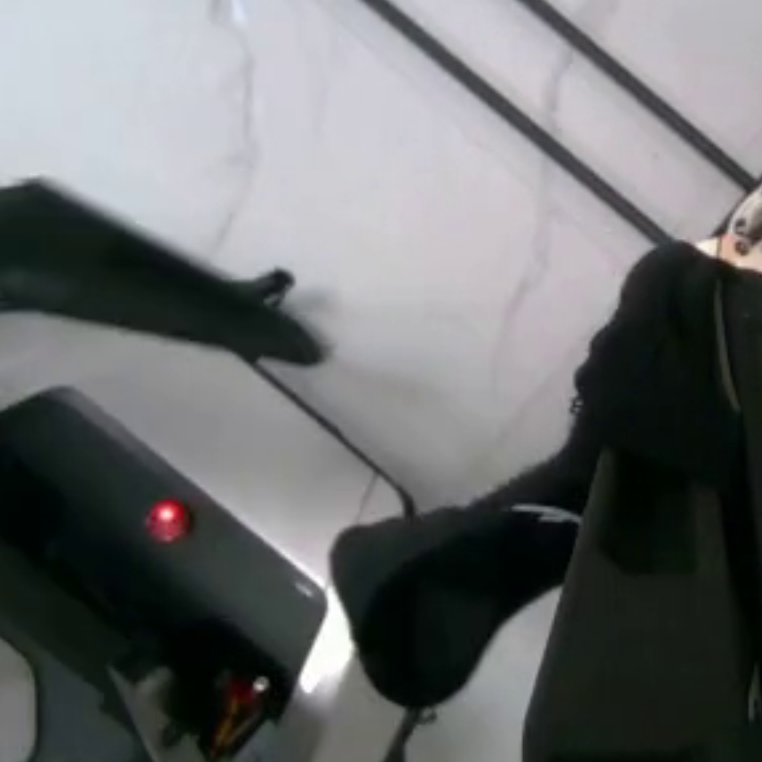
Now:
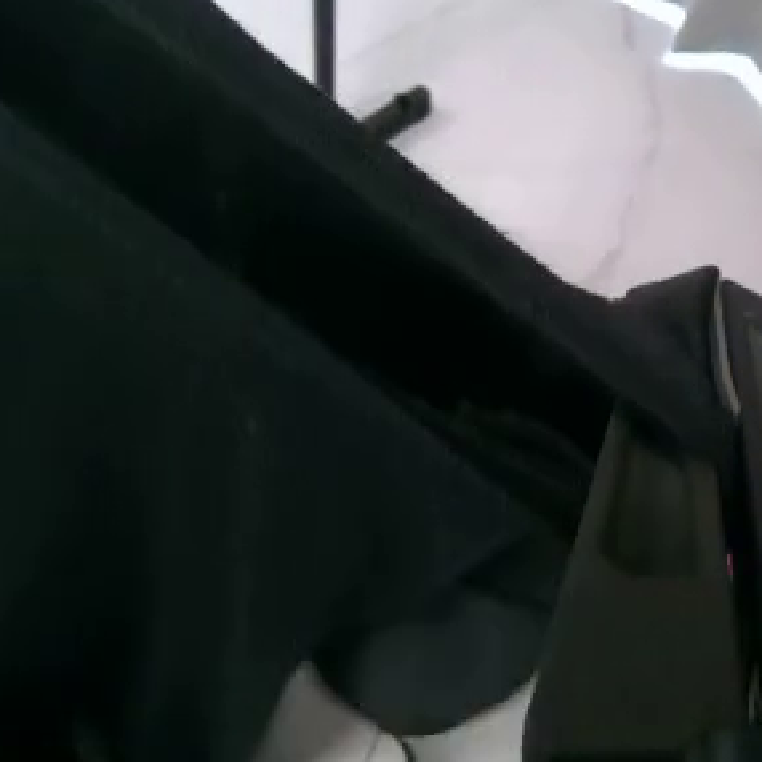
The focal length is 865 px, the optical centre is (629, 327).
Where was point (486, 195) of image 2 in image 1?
out of view
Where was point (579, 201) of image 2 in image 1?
out of view
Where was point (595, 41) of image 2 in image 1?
out of view
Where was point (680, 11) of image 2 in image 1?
out of view
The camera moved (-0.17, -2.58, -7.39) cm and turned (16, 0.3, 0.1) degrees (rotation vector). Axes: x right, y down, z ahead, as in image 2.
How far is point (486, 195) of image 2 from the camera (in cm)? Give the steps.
Same point in image 1: out of view, so can't triangulate
Estimated depth ≈ 128.7 cm
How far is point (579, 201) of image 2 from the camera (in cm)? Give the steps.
Same point in image 1: out of view, so can't triangulate
Estimated depth ≈ 133.5 cm
